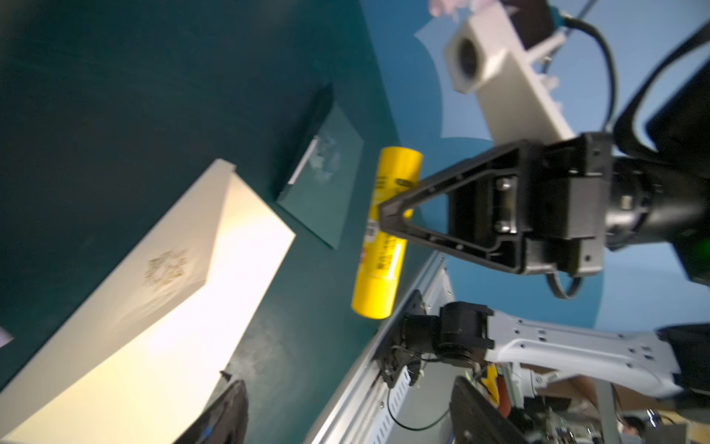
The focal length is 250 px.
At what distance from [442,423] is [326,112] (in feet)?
2.09

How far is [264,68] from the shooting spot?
295 mm

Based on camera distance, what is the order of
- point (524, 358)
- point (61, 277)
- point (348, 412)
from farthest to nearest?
point (524, 358) > point (348, 412) > point (61, 277)

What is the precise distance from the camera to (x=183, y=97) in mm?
221

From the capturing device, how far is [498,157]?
0.455 feet

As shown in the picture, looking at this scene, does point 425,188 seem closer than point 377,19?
Yes

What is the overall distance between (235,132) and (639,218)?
0.32 meters

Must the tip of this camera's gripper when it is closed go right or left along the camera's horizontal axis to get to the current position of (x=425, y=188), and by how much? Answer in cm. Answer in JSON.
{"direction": "right", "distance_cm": 4.4}

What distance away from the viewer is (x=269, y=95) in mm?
294

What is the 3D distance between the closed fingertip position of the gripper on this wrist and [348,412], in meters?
0.28

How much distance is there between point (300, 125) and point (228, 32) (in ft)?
0.36

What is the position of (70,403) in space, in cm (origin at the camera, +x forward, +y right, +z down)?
(14.8, -16.9, 9.4)

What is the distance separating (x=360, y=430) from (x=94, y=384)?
0.30 meters

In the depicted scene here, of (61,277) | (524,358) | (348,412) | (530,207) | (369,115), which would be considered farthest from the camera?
(369,115)

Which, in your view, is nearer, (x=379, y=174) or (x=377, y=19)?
(x=379, y=174)

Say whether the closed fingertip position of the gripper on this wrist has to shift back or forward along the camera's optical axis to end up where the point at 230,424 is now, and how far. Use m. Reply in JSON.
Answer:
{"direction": "back", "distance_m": 0.019}

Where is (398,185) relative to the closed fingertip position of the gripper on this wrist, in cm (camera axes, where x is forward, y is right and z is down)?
(5.3, 2.8, -7.8)

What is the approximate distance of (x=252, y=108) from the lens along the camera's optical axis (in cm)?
27.4

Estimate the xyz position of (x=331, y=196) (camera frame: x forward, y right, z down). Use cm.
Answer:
(35.9, -2.8, -5.3)

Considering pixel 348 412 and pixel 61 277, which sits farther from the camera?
pixel 348 412

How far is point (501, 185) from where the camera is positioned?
0.439ft

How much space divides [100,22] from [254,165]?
14.0 cm

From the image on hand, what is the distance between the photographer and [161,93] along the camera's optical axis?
0.682 ft

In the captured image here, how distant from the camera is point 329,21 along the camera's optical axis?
1.344 feet

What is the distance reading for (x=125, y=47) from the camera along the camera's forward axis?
0.19 meters

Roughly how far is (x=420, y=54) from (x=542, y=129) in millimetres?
480

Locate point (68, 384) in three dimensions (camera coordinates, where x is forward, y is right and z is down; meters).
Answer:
(0.149, -0.171, 0.083)
